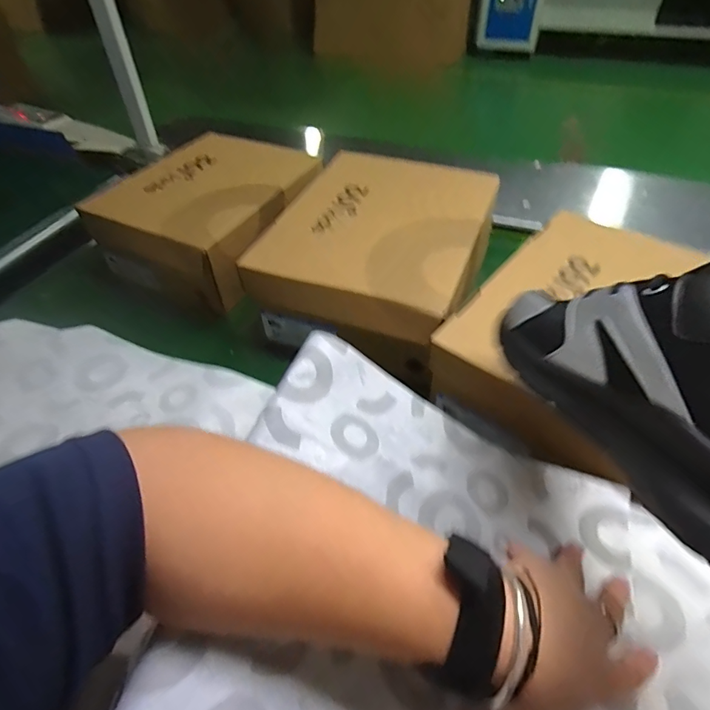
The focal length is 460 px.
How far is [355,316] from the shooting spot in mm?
501

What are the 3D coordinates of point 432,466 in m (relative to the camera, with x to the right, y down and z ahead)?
(0.057, 0.082, 0.336)

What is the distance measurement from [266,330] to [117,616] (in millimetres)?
421

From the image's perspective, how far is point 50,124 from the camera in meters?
0.916

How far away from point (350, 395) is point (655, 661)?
0.248m

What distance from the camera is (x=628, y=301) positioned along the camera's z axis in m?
0.242

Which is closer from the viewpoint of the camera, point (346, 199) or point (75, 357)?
point (75, 357)

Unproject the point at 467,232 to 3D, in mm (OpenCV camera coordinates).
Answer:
(135, -147, 548)

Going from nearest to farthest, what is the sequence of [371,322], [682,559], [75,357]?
[682,559] → [75,357] → [371,322]

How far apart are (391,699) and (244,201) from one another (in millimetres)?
556

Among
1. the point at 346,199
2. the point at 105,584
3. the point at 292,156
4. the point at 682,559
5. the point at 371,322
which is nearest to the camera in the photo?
the point at 105,584

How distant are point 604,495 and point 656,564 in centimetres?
5.5

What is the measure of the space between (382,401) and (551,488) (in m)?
0.148

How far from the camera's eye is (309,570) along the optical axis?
0.633 feet

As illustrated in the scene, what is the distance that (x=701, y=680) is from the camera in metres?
0.271

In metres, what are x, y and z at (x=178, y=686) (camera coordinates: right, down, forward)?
(-0.076, 0.141, 0.195)

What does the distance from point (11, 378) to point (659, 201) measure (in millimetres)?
1218

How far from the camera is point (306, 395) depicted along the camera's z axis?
0.317 metres

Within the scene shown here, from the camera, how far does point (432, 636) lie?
0.199 meters

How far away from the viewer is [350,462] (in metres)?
0.300

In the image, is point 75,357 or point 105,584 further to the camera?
point 75,357

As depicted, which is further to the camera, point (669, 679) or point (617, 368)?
point (669, 679)

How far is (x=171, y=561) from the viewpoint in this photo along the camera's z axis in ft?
0.604
